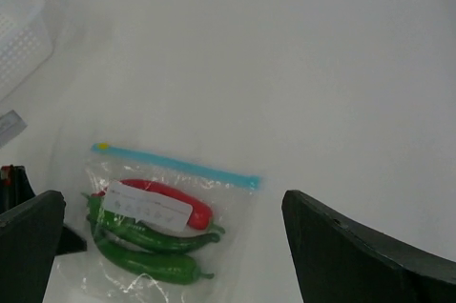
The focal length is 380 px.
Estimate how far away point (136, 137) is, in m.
0.515
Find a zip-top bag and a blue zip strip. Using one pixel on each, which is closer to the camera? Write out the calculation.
Zip-top bag: at (163, 233), depth ≈ 42.4 cm
Blue zip strip: at (174, 164), depth ≈ 48.5 cm
Comparison: 42.4 < 48.5
Closer to the camera: zip-top bag
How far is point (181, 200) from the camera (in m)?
0.430
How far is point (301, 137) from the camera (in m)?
0.463
